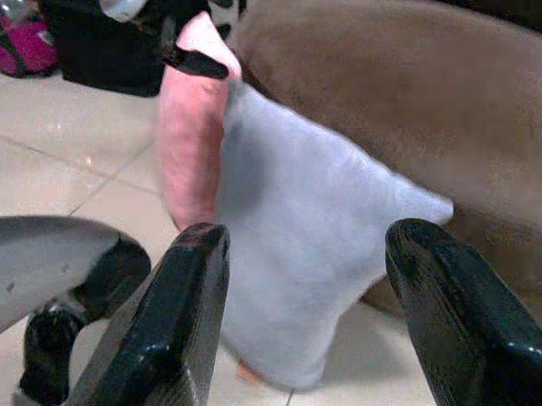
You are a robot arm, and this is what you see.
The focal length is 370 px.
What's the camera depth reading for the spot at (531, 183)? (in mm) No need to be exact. Roughly 375mm from the viewpoint.
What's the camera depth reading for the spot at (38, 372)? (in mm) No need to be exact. Roughly 387mm from the viewpoint.
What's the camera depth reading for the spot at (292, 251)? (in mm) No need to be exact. Roughly 385mm from the viewpoint.
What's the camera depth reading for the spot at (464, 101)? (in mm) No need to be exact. Roughly 423mm from the viewpoint.
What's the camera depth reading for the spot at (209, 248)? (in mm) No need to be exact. Roughly 80mm from the viewpoint.
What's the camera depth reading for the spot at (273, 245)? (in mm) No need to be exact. Roughly 397mm from the viewpoint.
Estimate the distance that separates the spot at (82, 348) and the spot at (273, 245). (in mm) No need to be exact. approx 232mm
